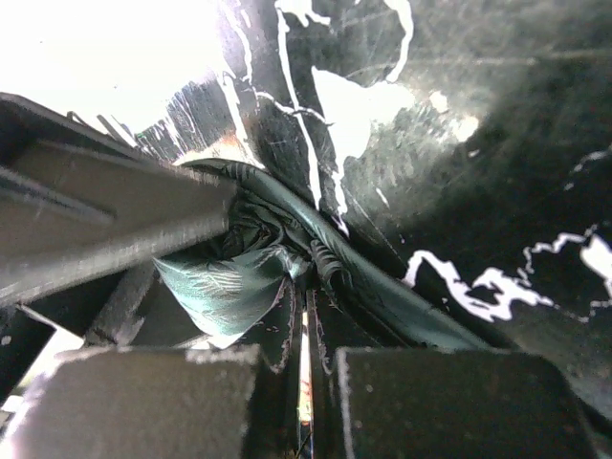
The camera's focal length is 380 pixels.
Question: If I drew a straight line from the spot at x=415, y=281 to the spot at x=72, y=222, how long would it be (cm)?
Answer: Estimated: 9.6 centimeters.

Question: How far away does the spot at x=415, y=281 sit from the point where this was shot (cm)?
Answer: Roughly 9.1 centimeters.

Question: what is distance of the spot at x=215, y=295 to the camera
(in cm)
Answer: It's 13.3 centimeters away.

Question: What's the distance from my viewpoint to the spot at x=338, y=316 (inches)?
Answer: 3.9 inches from the camera.

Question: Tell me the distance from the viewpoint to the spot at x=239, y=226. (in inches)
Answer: Its depth is about 5.6 inches.

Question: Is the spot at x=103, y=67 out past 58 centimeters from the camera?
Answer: Nope.

